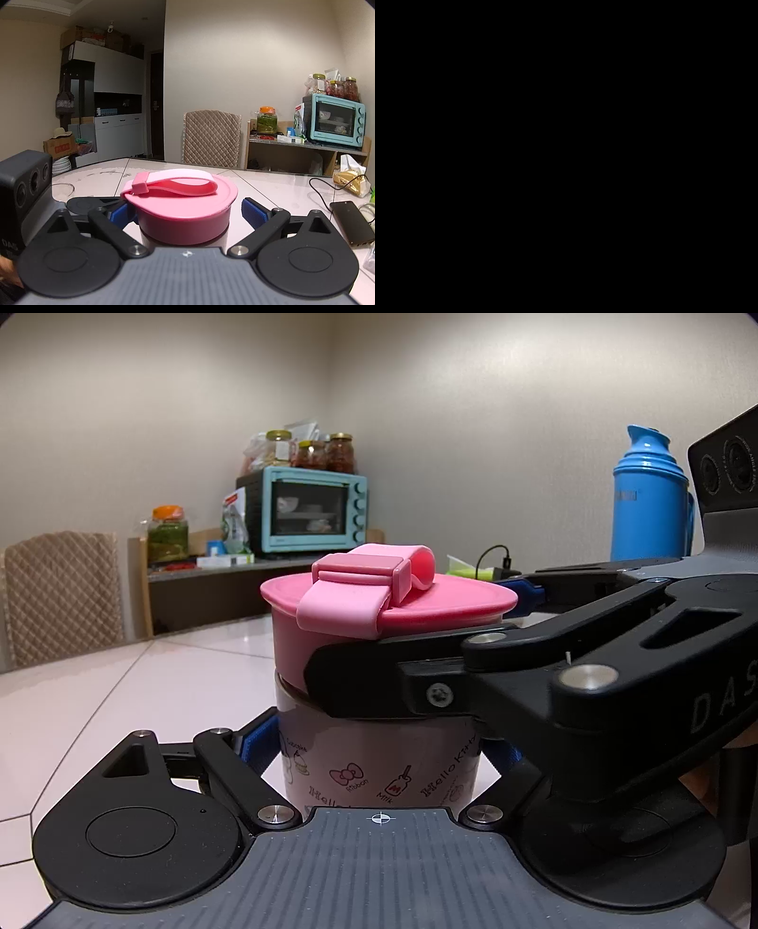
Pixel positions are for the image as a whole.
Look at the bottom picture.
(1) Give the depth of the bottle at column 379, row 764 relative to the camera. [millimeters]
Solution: 91
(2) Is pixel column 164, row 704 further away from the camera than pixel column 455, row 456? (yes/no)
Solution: no
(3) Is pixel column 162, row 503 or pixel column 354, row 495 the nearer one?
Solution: pixel column 162, row 503
